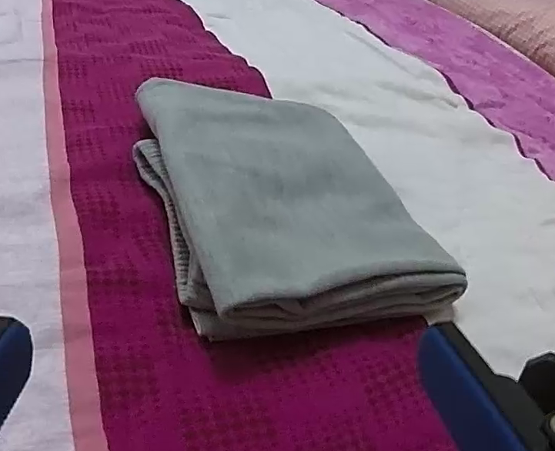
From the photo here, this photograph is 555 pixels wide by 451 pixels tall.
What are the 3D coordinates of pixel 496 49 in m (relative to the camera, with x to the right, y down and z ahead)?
(0.455, -0.343, 0.840)

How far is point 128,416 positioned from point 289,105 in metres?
0.252

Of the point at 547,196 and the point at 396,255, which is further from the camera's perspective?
the point at 547,196

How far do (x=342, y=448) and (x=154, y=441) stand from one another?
7.7cm

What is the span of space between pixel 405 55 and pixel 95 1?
1.393 feet

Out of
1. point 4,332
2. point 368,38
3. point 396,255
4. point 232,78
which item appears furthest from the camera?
point 368,38

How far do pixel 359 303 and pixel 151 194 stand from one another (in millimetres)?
138

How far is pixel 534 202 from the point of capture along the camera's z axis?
40.7 centimetres

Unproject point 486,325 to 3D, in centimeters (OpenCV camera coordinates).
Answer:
(12.8, 6.2, 26.5)

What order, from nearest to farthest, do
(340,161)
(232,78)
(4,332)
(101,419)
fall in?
(4,332) → (101,419) → (340,161) → (232,78)

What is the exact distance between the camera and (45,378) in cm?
17.0

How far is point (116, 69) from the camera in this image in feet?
1.254

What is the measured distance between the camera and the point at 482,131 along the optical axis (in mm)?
495

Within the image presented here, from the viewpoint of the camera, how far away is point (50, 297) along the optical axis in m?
0.200

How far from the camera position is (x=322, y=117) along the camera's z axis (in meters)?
0.352

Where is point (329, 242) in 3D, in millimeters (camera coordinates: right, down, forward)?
(26, 8, 234)

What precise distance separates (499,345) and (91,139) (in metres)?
0.294

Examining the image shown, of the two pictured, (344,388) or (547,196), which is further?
(547,196)

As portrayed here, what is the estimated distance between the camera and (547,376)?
112 mm

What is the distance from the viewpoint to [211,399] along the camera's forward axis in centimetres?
18.5

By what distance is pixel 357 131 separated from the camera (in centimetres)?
40.7

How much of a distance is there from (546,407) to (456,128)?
0.414m
